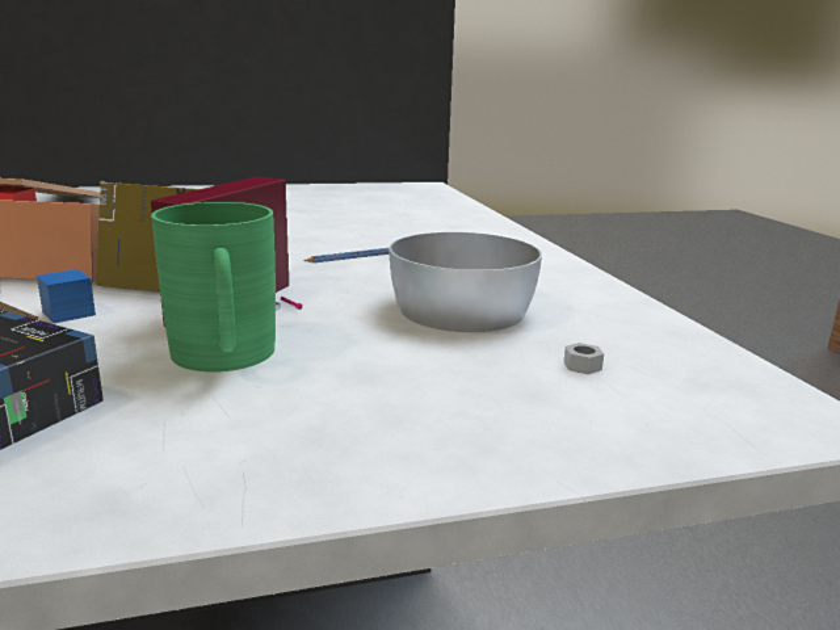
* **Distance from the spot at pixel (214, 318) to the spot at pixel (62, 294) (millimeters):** 181
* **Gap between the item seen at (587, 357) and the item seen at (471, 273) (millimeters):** 71
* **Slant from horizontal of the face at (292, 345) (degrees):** 0
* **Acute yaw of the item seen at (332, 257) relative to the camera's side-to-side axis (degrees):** 30
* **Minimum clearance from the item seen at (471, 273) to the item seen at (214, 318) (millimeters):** 110
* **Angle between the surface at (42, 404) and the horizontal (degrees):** 90
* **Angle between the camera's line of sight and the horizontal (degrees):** 20
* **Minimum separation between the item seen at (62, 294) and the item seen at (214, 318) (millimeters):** 105
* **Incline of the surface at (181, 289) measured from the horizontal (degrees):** 89
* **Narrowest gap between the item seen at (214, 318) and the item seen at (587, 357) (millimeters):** 221
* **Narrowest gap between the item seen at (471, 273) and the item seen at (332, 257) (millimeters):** 135
